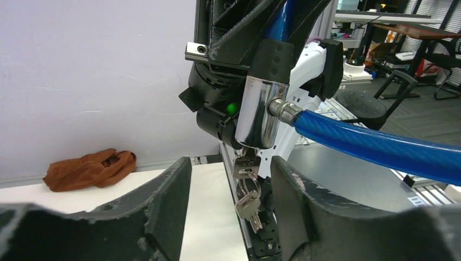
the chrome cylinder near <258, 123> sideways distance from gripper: 16 mm to the right
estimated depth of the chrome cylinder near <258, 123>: 134 mm
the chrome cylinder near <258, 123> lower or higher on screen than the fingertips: higher
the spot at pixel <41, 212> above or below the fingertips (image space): below
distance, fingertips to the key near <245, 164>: 10 mm
